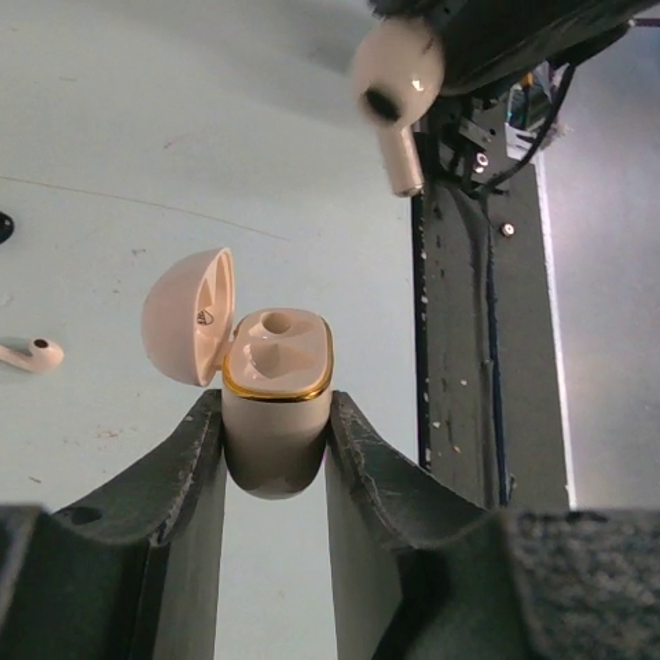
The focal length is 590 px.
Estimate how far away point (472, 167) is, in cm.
44.0
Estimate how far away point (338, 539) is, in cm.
10.5
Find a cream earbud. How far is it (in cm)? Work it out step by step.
Position in the image: (398, 61)
Edges: (355, 97), (427, 110)
Apparent size = sqrt((427 - 355)^2 + (110 - 97)^2) = 73 px
Real size: about 1.2 cm
Distance = focal length * real size / apparent size = 590 * 1.2 / 73 = 9.7 cm
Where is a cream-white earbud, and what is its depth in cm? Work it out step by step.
Position in the image: (41, 358)
Edges: (4, 361), (63, 352)
Apparent size = sqrt((63 - 4)^2 + (361 - 352)^2) = 60 px
Real size: about 2.7 cm
Distance = focal length * real size / apparent size = 590 * 2.7 / 60 = 26.6 cm
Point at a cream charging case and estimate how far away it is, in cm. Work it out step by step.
Position in the image: (272, 356)
Edges: (181, 260), (321, 460)
Apparent size = sqrt((321 - 181)^2 + (460 - 260)^2) = 244 px
Real size: about 5.0 cm
Distance = focal length * real size / apparent size = 590 * 5.0 / 244 = 12.1 cm
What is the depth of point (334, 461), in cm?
11.4
